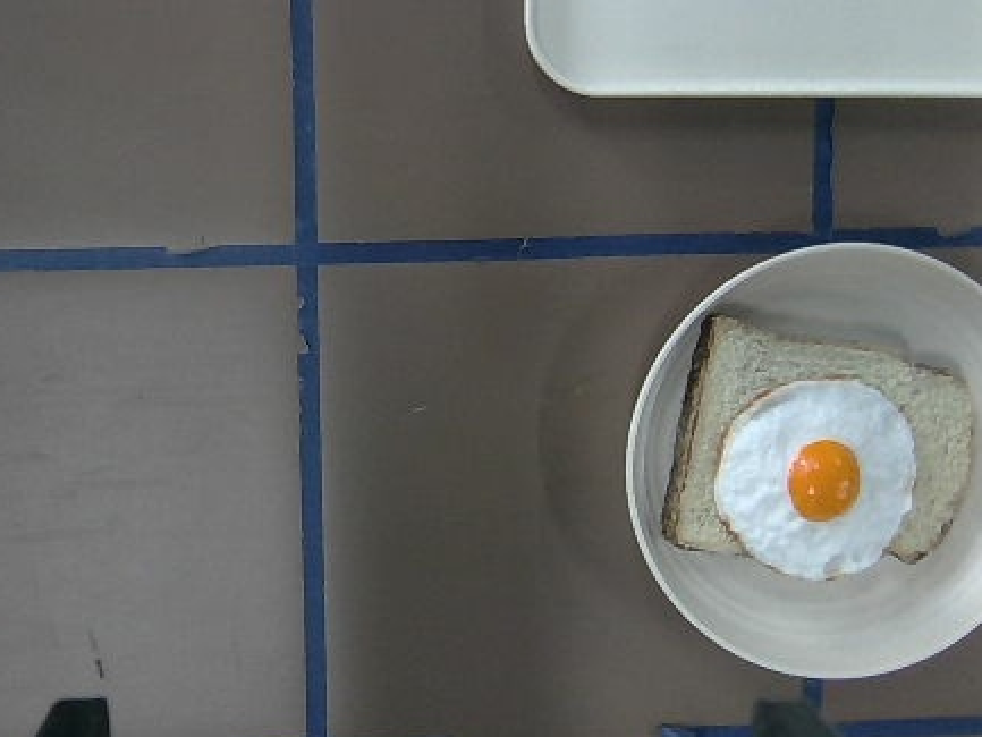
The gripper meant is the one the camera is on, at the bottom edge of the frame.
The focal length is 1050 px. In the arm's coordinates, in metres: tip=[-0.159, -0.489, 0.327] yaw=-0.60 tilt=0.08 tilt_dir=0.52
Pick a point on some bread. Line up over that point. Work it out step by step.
Bread: at (740, 361)
Where the gripper would land: (351, 440)
Gap right in the picture ≈ 0.174 m
Gap up in the picture ≈ 0.036 m
Picture right, in the arm's axes = (cos(yaw), sin(yaw)) = (cos(-0.60), sin(-0.60)) = (0.825, -0.565)
Picture up, in the arm's axes = (-sin(yaw), cos(yaw)) = (0.565, 0.825)
Move = gap right × picture right + gap up × picture up = 0.174 × (0.825, -0.565) + 0.036 × (0.565, 0.825) = (0.164, -0.069) m
Target = tip + move = (-0.159, -0.489) + (0.164, -0.069) = (0.005, -0.558) m
Length of the move = √(0.164² + (-0.069)²) = 0.178 m
Already lined up (within 0.02 m)? 0.178 ≥ 0.02, so no
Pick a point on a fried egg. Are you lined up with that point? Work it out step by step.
Fried egg: at (817, 459)
Where the gripper would land: (351, 440)
Gap right in the picture ≈ 0.206 m
Gap up in the picture ≈ -0.008 m
Picture right, in the arm's axes = (cos(yaw), sin(yaw)) = (cos(-0.60), sin(-0.60)) = (0.825, -0.565)
Picture up, in the arm's axes = (-sin(yaw), cos(yaw)) = (0.565, 0.825)
Move = gap right × picture right + gap up × picture up = 0.206 × (0.825, -0.565) + (-0.008) × (0.565, 0.825) = (0.165, -0.123) m
Target = tip + move = (-0.159, -0.489) + (0.165, -0.123) = (0.006, -0.612) m
Length of the move = √(0.165² + (-0.123)²) = 0.206 m
Lined up (within 0.02 m)? 0.206 ≥ 0.02, so no
